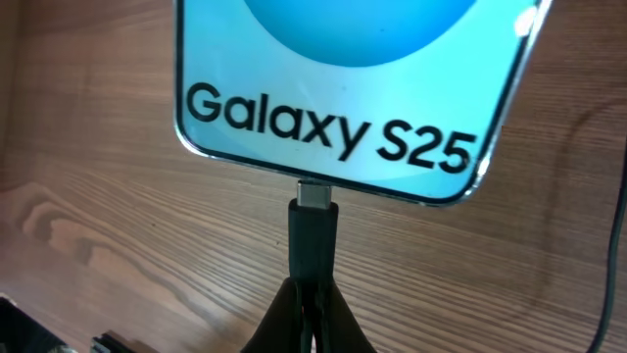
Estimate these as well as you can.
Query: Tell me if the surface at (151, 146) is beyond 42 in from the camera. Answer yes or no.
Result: No
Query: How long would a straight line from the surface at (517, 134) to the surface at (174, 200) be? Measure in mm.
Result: 388 mm
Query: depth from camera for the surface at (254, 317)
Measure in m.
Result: 0.354 m
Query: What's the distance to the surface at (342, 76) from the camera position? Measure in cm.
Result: 6.1 cm
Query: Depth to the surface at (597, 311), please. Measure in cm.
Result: 22.5 cm
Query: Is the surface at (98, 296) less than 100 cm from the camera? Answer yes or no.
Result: Yes
